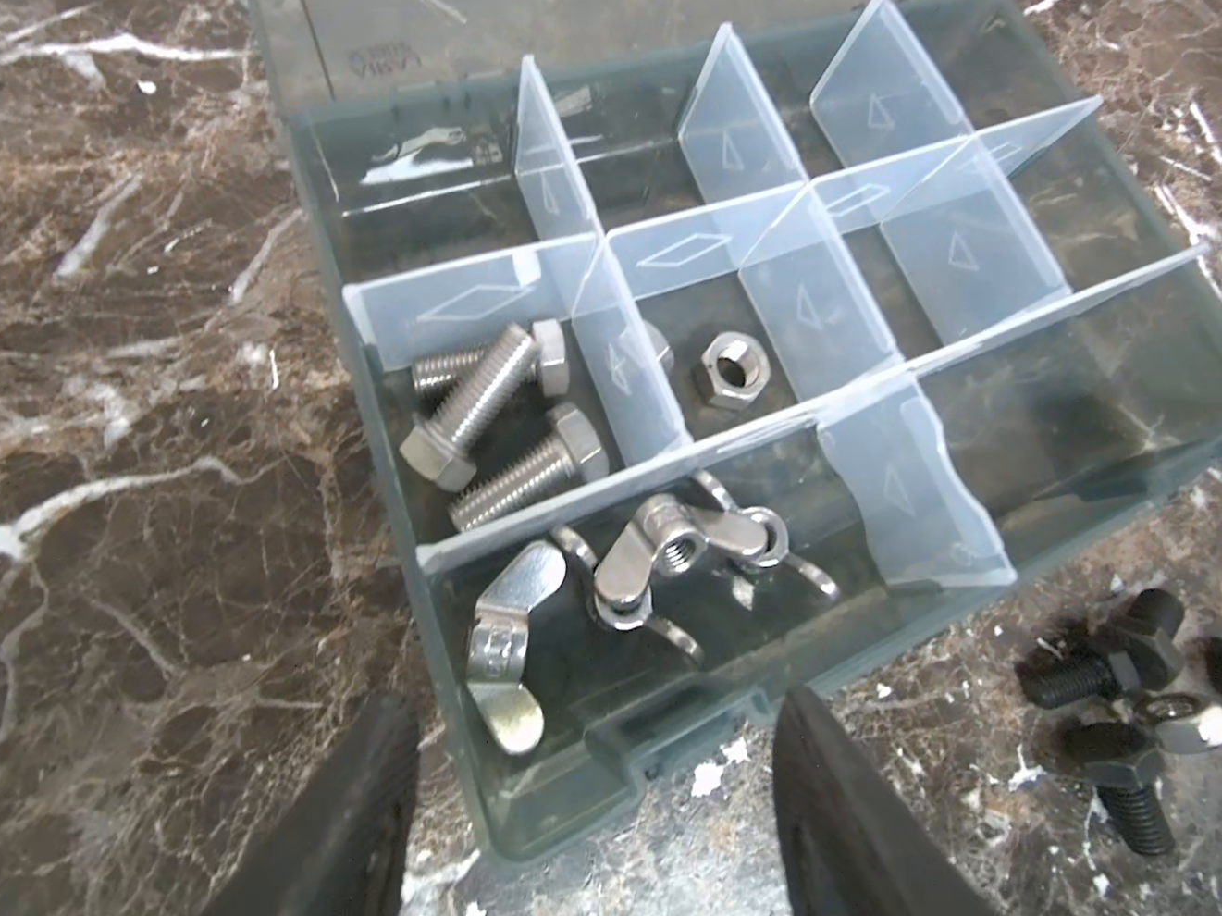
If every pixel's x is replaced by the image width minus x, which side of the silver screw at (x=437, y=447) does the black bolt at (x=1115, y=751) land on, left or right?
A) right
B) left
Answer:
B
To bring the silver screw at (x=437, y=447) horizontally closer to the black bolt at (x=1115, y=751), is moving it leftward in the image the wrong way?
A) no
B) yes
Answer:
B
